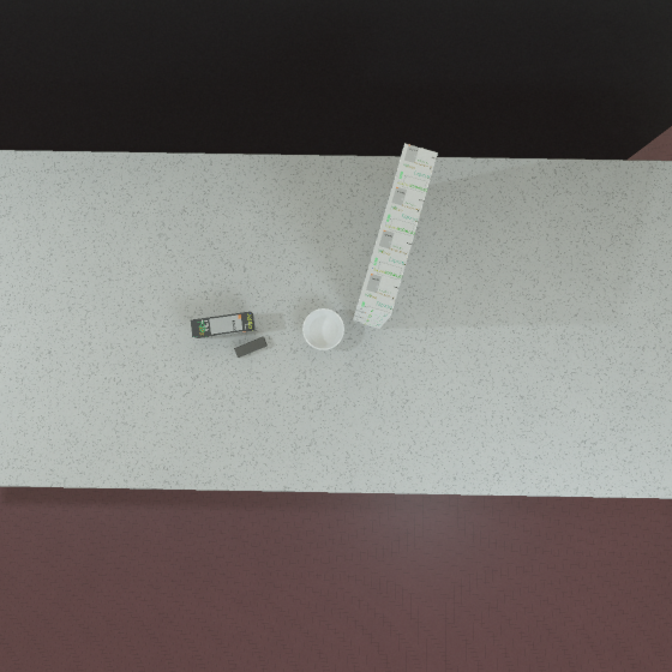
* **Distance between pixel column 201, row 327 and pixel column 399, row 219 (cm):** 35 cm
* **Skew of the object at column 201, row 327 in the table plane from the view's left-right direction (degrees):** 8°
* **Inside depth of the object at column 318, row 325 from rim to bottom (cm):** 2 cm
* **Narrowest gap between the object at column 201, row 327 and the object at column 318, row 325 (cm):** 8 cm
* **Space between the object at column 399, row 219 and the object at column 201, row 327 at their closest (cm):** 16 cm
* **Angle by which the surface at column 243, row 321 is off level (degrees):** 0°
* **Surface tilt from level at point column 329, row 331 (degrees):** 1°
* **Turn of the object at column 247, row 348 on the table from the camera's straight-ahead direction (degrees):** 69°
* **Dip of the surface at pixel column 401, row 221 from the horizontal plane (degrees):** 0°
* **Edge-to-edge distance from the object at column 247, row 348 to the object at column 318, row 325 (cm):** 6 cm
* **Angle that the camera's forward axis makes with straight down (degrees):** 5°
